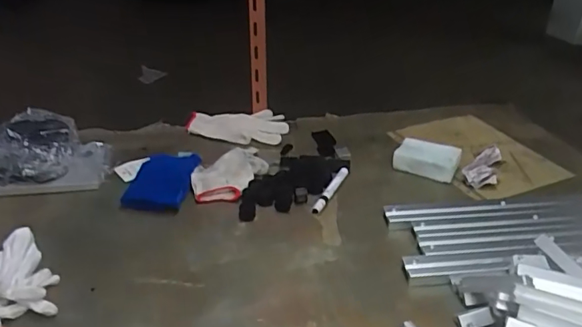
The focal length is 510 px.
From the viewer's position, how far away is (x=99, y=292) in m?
0.688

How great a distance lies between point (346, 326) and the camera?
648 mm

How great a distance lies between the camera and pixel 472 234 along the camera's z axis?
0.774m

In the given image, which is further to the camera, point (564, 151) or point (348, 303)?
point (564, 151)

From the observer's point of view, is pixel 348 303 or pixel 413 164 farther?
pixel 413 164

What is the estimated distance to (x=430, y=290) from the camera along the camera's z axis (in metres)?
0.694

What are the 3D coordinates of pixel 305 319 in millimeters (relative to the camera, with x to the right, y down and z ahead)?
(19, 202, 654)

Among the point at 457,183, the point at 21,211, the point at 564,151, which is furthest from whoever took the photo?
the point at 564,151

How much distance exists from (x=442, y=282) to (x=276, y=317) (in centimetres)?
23.7

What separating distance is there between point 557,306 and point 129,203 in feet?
2.047

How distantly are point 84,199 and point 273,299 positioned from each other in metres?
0.412

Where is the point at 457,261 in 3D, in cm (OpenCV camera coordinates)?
(24.0, 14.2, 72.7)

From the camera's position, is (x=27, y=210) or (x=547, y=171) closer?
(x=27, y=210)

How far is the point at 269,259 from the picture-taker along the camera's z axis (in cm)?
75.3

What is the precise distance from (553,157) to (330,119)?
0.468 metres

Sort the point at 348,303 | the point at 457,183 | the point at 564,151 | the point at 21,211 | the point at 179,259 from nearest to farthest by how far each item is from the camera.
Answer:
the point at 348,303
the point at 179,259
the point at 21,211
the point at 457,183
the point at 564,151

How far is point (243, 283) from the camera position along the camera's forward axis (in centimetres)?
70.8

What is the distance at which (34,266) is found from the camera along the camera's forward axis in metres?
0.685

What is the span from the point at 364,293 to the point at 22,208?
1.874 ft

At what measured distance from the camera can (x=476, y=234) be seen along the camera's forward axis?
0.774m

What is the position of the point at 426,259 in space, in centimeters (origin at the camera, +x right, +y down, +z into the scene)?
(19.4, 13.7, 72.3)

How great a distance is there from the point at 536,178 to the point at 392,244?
1.229 ft

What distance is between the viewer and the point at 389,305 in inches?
26.47
